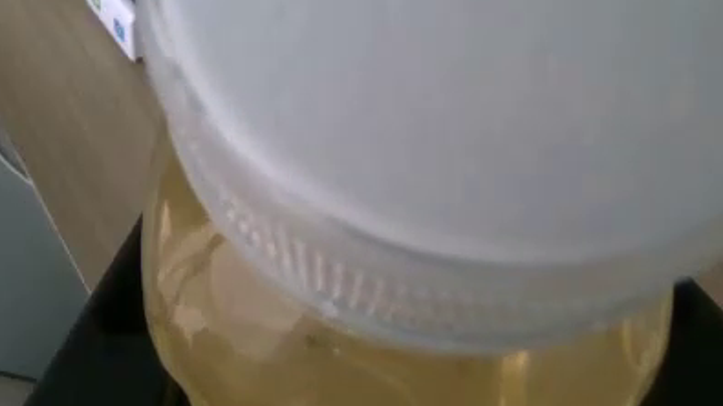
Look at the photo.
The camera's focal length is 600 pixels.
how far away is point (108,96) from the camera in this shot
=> 50.8 cm
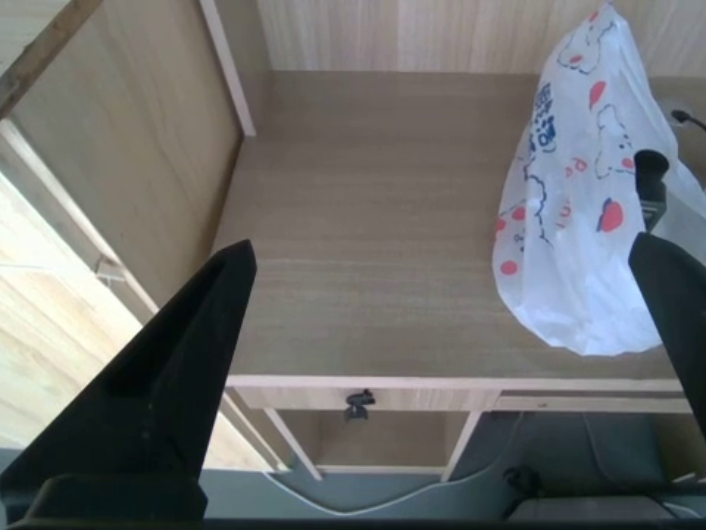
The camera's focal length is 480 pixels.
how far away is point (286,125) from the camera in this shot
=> 66.0 cm
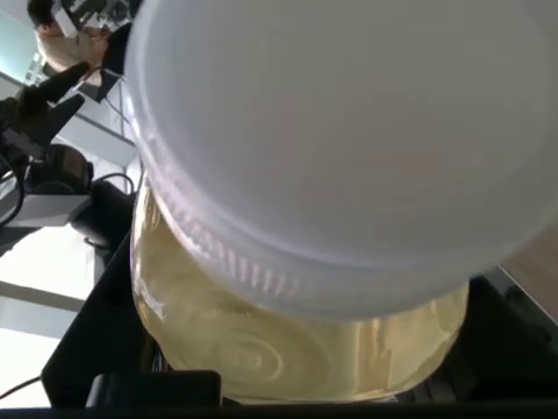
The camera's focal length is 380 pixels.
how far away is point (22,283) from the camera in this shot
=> 180.7 cm
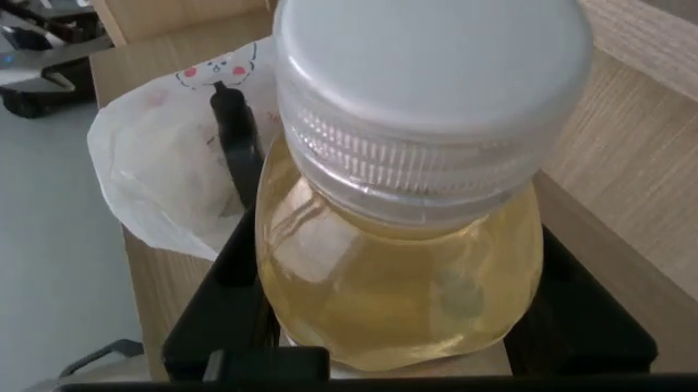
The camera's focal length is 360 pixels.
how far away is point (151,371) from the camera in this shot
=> 29.7 cm
